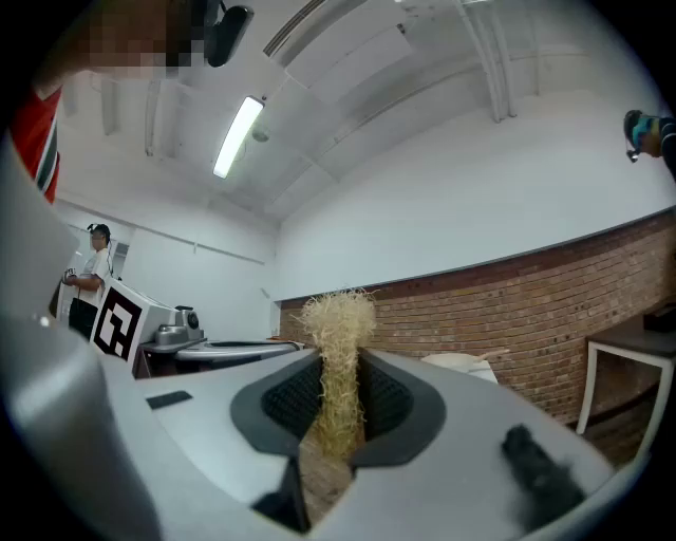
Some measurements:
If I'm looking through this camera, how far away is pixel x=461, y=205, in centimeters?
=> About 111.4 cm.
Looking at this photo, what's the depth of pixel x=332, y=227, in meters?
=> About 2.159 m.
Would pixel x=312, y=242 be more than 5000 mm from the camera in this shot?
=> No.
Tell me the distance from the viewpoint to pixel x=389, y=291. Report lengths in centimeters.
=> About 156.1 cm.
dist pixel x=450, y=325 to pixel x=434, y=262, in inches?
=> About 21.2 in.
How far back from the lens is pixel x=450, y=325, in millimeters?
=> About 1108 mm.
